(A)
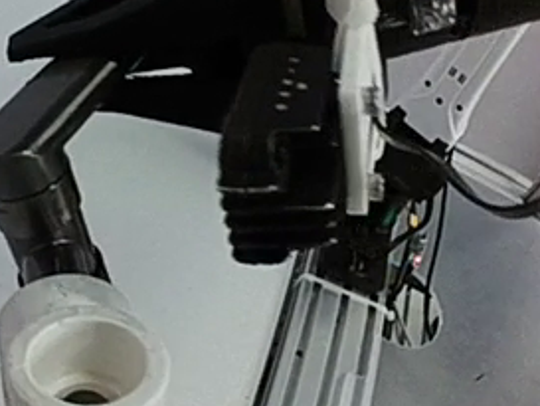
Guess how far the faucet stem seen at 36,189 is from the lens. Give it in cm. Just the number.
17.5

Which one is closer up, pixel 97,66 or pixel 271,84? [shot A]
pixel 271,84

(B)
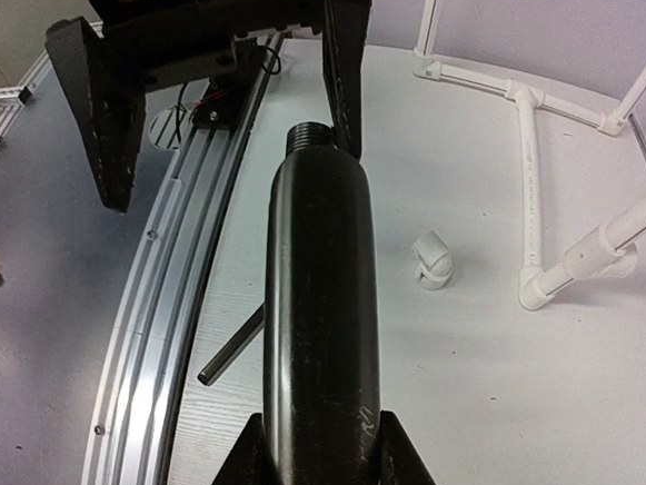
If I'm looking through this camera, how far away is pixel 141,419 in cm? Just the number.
34.7

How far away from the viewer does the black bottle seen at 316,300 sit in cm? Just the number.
8.5

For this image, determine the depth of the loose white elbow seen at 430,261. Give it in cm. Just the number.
38.6

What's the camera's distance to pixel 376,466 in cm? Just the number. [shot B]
7.1

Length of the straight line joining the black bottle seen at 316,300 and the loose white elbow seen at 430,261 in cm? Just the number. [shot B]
32.2

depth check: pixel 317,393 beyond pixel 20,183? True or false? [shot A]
true

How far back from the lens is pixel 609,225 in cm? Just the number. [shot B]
25.3

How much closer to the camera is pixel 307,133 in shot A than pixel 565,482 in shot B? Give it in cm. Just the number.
18.0

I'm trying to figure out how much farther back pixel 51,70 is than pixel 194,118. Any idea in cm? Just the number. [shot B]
11.2

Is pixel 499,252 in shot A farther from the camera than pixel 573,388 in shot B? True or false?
true

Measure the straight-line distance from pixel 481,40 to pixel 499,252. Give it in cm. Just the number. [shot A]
33.3

